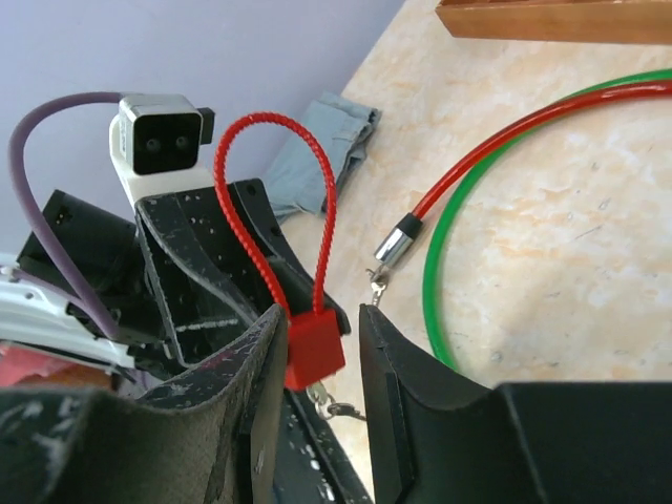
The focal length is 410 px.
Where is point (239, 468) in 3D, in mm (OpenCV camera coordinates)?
(-16, 36, 70)

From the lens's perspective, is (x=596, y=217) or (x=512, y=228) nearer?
(x=596, y=217)

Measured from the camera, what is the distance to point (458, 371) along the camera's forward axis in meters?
0.35

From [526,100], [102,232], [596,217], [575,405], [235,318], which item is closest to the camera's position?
[575,405]

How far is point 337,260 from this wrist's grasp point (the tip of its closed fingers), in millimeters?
375

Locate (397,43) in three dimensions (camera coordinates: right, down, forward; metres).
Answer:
(0.097, -0.335, 0.647)

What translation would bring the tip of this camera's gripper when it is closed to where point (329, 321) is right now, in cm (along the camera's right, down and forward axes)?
(0.0, 1.3, 5.5)

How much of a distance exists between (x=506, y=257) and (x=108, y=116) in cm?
61.5

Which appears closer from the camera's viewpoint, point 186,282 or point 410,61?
point 186,282

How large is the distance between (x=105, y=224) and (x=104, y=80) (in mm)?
445

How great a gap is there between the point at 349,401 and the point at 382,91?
448 mm

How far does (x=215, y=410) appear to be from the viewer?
6.1 centimetres

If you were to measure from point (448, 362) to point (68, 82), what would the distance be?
0.64 m

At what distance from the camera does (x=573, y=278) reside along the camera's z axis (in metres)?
0.31

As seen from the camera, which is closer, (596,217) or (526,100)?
(596,217)

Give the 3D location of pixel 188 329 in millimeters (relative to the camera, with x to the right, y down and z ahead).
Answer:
(-83, 41, 230)

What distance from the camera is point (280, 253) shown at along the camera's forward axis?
9.54 inches

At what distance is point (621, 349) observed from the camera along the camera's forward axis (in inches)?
10.68

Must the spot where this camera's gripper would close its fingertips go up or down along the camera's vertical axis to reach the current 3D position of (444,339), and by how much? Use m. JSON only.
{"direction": "down", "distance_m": 0.055}

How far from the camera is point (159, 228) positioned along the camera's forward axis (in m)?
0.22

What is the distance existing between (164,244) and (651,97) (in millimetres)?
381

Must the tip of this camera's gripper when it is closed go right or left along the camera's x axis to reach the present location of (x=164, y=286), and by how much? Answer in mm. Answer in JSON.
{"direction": "left", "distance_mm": 92}

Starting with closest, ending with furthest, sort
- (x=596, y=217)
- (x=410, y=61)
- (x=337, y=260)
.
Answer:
(x=596, y=217), (x=337, y=260), (x=410, y=61)

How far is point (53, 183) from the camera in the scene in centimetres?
64.3

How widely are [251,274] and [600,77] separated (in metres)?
0.35

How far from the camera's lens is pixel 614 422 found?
0.107 ft

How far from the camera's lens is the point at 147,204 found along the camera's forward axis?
22.2cm
